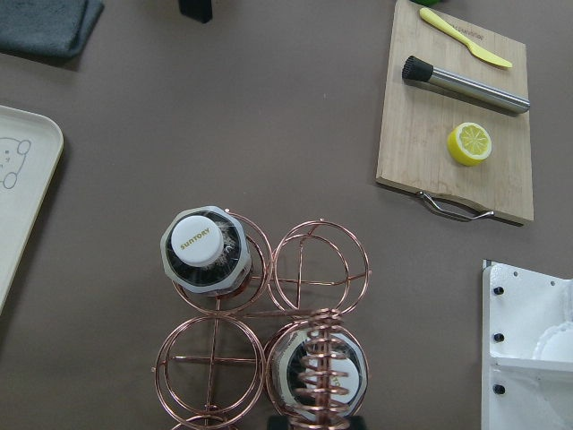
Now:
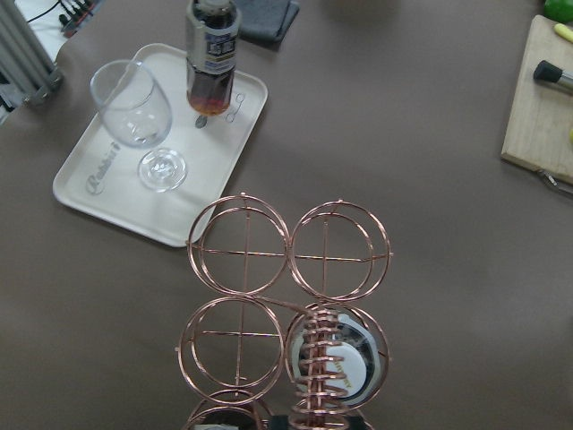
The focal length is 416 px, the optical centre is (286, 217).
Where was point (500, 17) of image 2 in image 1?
[359, 3]
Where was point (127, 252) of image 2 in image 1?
out of view
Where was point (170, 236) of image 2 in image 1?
out of view
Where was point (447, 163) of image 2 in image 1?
[316, 199]
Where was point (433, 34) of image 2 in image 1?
[284, 30]
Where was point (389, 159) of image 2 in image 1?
[245, 206]
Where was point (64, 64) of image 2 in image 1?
out of view
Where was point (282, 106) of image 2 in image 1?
[89, 151]
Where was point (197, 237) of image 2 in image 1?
out of view
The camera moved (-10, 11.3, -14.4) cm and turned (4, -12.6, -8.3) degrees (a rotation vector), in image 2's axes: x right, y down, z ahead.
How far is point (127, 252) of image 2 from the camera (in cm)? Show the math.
In image 1: out of view, so can't triangulate
Depth ≈ 56.2 cm
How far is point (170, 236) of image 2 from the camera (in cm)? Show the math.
In image 1: out of view, so can't triangulate
Depth ≈ 57.3 cm
